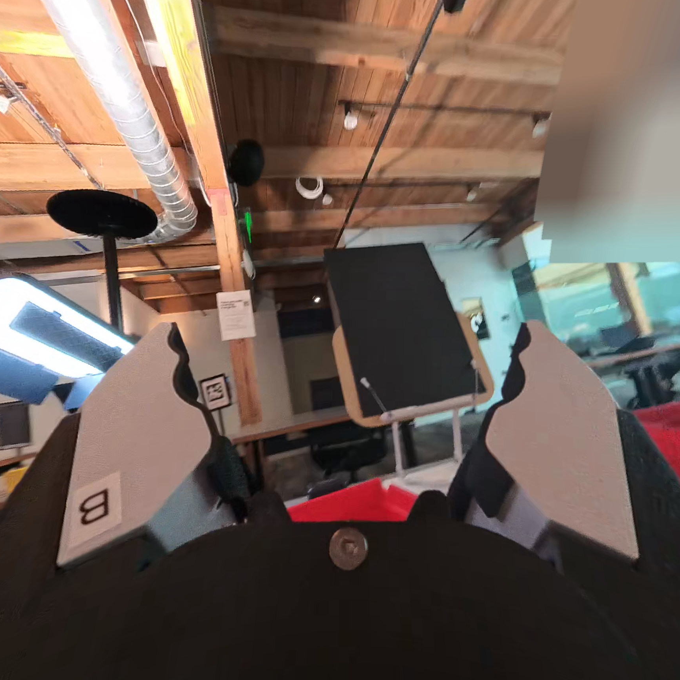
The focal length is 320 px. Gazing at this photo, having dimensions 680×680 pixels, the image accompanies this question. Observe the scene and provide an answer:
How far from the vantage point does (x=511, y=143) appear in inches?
150.75

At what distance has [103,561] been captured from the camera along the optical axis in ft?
0.179

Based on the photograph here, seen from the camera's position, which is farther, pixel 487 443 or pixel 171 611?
pixel 487 443

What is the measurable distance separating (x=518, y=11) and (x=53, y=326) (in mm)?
3554

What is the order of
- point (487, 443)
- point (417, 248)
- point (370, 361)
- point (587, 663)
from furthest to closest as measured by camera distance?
point (417, 248)
point (370, 361)
point (487, 443)
point (587, 663)

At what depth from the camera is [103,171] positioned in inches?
114.14

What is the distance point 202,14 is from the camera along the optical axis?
1.865 m

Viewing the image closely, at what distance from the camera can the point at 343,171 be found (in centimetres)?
340.4

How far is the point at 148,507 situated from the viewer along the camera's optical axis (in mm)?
61

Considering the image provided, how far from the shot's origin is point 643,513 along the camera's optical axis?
56mm

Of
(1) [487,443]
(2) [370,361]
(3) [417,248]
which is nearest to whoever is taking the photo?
(1) [487,443]

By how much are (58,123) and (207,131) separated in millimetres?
1461

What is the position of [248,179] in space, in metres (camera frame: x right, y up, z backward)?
(-0.805, 1.446, -2.836)

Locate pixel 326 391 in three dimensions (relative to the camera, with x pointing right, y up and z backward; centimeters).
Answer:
(-9.9, -43.1, -272.1)

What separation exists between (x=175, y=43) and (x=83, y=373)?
192.6 centimetres

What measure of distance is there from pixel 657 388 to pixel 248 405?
366.6 cm

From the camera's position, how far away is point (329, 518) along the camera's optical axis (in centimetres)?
40.4

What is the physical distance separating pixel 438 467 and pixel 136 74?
2.345 meters

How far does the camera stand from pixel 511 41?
2.514 metres

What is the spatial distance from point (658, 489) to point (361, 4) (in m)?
3.117

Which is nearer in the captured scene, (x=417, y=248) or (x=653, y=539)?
(x=653, y=539)

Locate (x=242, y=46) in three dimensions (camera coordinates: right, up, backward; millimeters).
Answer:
(-628, 1912, -2031)

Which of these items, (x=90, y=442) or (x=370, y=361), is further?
(x=370, y=361)
